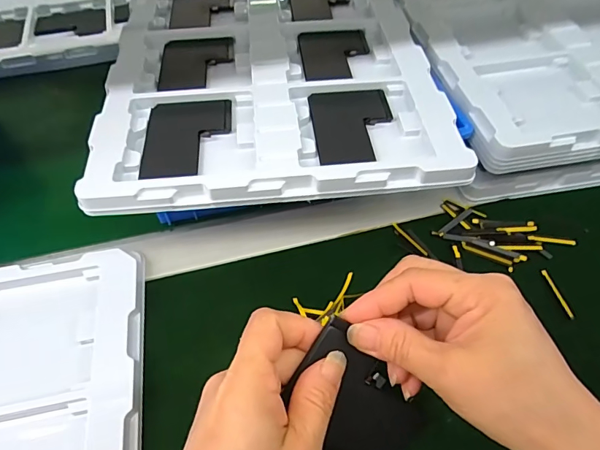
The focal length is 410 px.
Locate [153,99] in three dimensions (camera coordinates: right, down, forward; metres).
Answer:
(-0.123, -0.106, 0.348)

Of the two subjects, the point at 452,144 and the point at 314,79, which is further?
the point at 314,79

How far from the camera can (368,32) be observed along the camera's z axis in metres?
0.414

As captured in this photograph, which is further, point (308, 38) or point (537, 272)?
point (308, 38)

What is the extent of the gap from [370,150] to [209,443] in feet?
0.728

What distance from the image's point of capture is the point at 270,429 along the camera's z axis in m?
0.177

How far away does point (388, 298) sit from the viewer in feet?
0.698

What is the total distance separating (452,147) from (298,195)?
0.390 ft

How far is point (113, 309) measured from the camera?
0.299 metres

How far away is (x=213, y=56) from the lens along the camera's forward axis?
1.281ft

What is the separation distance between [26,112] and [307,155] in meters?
0.375

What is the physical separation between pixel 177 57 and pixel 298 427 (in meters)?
0.340

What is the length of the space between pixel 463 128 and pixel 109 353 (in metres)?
0.321

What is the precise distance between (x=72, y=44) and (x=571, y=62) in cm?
55.0

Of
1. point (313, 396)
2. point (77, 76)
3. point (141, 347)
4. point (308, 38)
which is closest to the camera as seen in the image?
point (313, 396)

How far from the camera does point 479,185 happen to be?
0.368m

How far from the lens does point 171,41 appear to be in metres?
0.405

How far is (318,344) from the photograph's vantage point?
21.6cm

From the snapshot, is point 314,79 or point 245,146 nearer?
point 245,146

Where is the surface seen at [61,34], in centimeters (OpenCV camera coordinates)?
(-29.9, -23.9, 51.9)

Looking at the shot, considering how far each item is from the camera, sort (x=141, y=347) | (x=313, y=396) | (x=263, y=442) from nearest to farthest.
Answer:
(x=263, y=442) < (x=313, y=396) < (x=141, y=347)

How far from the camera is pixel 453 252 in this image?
0.338m

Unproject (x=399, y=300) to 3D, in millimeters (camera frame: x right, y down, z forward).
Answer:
(51, 39, 212)
